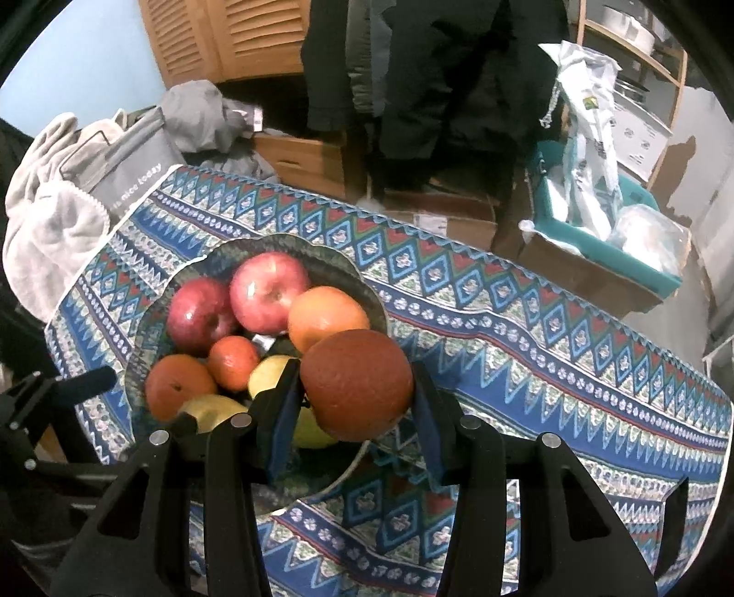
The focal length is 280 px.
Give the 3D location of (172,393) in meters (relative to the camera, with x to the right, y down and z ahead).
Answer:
(-0.141, 0.075, 0.178)

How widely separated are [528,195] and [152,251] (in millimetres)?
611

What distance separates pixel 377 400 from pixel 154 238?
16.37 inches

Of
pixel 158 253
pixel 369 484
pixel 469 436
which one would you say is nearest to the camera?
pixel 469 436

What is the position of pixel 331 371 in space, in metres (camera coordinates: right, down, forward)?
(-0.008, 0.026, 0.097)

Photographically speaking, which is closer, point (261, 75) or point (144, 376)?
point (144, 376)

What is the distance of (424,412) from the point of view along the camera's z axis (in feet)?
0.287

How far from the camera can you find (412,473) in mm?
163

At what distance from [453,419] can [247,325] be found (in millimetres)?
182

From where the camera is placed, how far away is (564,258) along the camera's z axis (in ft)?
1.190

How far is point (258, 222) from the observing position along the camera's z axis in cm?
32.8

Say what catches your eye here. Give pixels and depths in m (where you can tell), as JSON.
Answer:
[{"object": "tablecloth", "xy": [527, 348], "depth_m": 0.204}, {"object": "dark glass bowl", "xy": [339, 266]}, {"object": "grey bag", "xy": [131, 162], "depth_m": 0.348}]

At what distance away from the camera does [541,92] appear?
292 millimetres

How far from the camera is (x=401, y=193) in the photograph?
66.2 cm

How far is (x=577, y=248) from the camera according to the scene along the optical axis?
33.3 cm

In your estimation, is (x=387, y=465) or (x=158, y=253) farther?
(x=158, y=253)

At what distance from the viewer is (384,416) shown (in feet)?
0.312

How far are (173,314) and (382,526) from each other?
23.5 cm
